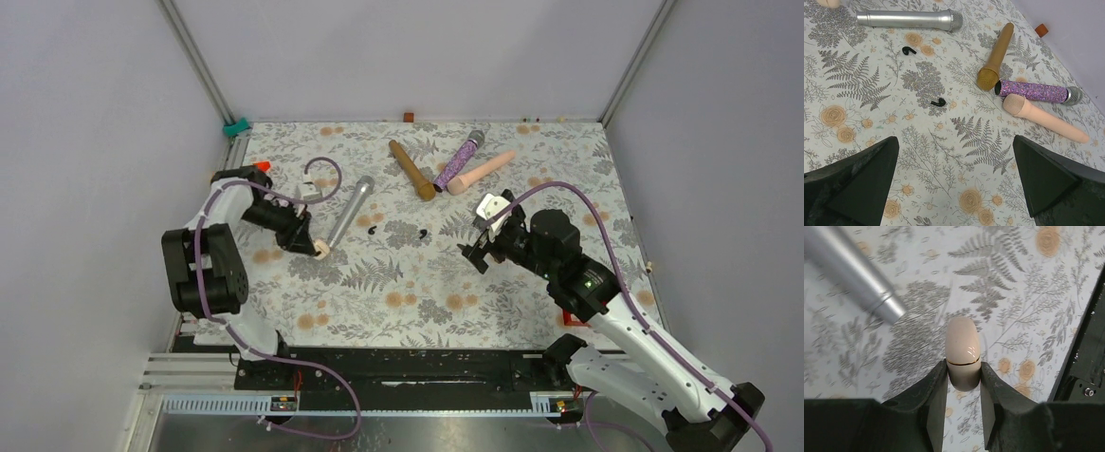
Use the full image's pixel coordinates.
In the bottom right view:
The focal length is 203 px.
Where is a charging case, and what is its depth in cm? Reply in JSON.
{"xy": [963, 344], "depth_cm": 12.3}
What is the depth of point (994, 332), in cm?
25.3
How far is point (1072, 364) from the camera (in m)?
0.31
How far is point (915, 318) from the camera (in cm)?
21.3
